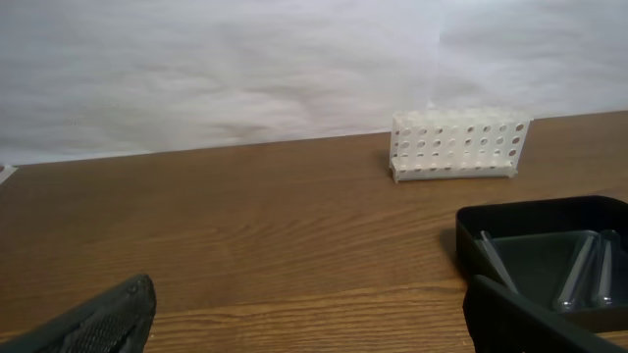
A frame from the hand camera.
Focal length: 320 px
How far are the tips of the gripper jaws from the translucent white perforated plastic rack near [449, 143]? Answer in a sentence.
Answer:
The translucent white perforated plastic rack is located 0.428 m from the end effector's fingertips.
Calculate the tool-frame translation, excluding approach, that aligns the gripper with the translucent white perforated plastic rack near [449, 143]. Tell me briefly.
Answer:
Go 0.184 m right and 0.089 m down.
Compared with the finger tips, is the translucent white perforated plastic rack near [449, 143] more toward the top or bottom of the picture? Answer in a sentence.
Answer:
The translucent white perforated plastic rack near [449, 143] is nearer the top of the picture than the finger tips.
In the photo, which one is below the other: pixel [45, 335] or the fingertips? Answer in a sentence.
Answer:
In the photo, pixel [45, 335] is below the fingertips.
